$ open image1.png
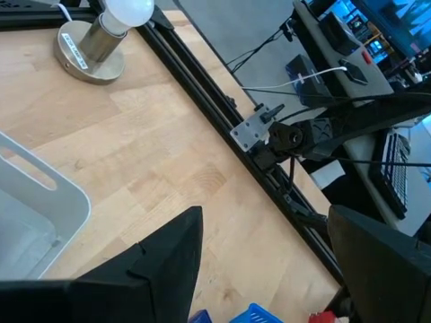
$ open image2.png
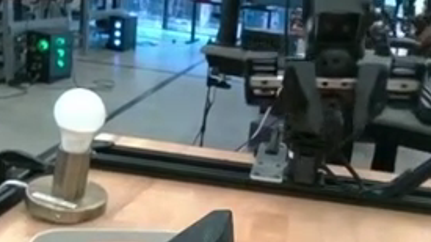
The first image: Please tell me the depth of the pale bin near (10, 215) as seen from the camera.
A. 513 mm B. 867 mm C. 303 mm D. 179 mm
C. 303 mm
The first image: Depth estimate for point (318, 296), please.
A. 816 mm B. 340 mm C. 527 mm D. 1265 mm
C. 527 mm
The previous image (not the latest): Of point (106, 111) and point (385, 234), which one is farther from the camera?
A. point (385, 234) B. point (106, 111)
B. point (106, 111)
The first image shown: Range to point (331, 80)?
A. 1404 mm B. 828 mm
B. 828 mm
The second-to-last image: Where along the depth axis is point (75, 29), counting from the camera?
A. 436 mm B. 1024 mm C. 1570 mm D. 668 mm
A. 436 mm
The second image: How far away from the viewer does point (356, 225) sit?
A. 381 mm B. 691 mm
B. 691 mm
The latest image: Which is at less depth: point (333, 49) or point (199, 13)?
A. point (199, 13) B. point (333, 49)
B. point (333, 49)
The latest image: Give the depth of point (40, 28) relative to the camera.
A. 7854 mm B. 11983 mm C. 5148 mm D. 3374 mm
C. 5148 mm
